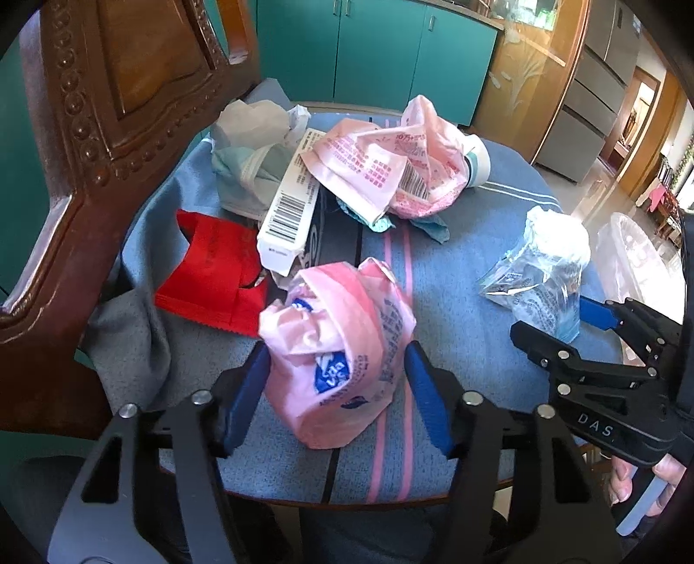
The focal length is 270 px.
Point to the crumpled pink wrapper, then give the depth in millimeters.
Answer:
(336,352), 95 millimeters

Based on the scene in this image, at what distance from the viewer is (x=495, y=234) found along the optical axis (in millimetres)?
200

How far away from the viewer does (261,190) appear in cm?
15.2

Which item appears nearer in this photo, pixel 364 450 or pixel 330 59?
pixel 364 450

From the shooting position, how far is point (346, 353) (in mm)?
91

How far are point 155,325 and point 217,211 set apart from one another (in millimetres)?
107

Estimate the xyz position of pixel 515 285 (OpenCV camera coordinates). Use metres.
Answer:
(0.119, 0.004, 0.148)

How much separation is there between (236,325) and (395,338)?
0.270ft

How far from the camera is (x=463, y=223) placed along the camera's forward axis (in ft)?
0.67

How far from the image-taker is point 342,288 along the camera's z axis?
10.1 cm

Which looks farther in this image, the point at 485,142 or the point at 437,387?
the point at 485,142

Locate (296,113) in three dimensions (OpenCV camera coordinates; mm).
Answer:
(-40, -168, 232)

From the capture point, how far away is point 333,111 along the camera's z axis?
126.7 cm

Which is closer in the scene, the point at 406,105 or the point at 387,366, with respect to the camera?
the point at 387,366

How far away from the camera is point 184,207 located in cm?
19.8

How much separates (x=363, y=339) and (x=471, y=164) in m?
0.19

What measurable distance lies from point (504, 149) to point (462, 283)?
0.28 m

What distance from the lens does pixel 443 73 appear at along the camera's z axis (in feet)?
3.42
